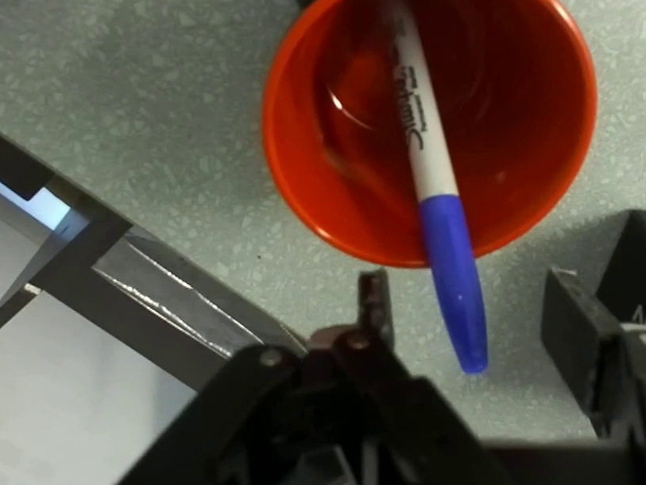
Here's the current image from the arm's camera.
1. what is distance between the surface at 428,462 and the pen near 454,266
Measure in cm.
8.5 centimeters
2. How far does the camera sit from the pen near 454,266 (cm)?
16.2 centimeters
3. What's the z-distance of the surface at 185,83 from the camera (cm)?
23.7 centimeters
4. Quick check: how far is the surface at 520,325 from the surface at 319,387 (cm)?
21.1 centimeters
